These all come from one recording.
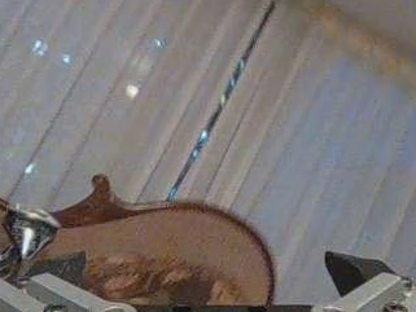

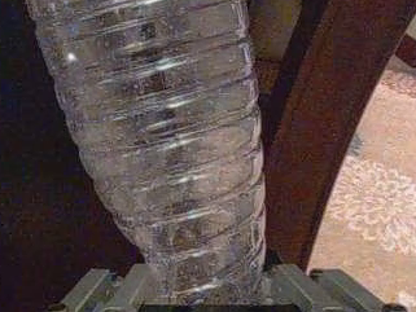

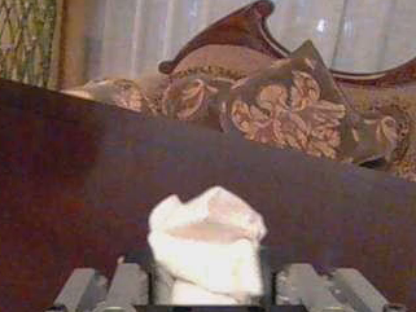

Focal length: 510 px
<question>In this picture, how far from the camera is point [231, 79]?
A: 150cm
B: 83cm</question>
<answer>A</answer>
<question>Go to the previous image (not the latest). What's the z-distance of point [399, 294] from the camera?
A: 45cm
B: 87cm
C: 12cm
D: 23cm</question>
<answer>B</answer>
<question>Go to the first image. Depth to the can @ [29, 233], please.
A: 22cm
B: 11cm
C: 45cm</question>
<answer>C</answer>
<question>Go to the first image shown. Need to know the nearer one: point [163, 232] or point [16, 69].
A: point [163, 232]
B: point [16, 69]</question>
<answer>A</answer>
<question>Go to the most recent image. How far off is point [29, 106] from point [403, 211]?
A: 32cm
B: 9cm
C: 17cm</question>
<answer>A</answer>
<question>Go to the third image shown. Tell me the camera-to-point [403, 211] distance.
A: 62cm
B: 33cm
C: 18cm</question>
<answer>B</answer>
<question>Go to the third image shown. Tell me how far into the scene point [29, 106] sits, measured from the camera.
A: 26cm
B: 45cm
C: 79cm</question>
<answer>B</answer>
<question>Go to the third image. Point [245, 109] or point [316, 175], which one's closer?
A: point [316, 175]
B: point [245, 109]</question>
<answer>A</answer>
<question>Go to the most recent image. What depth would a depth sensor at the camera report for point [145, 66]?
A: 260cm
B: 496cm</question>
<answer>A</answer>
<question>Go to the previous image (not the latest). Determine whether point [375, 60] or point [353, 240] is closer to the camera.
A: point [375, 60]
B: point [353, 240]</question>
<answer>A</answer>
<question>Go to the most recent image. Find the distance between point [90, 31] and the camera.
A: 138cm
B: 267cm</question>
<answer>B</answer>
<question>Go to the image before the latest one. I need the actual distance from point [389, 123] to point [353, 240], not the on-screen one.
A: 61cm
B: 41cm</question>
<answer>A</answer>
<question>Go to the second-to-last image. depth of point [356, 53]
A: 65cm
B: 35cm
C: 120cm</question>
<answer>B</answer>
